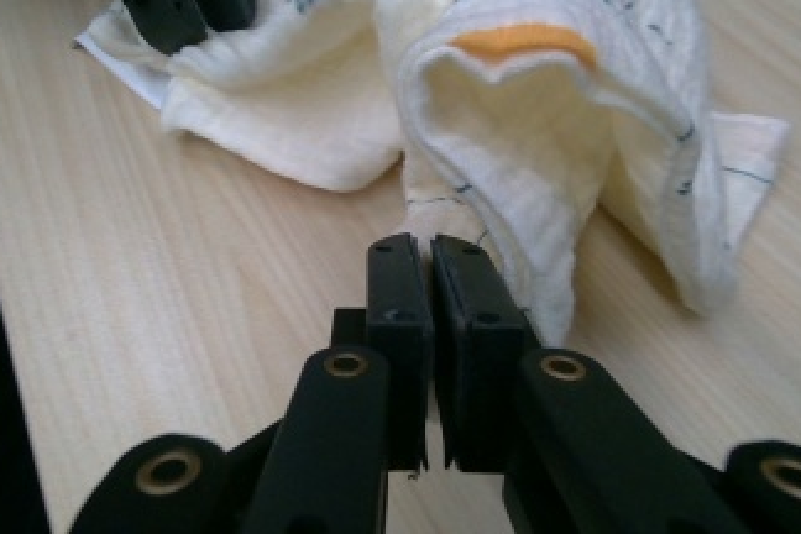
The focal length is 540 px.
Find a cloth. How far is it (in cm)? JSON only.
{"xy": [498, 60], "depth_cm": 9.5}
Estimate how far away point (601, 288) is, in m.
0.14
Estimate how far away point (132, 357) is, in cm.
14.6
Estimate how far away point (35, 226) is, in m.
0.17
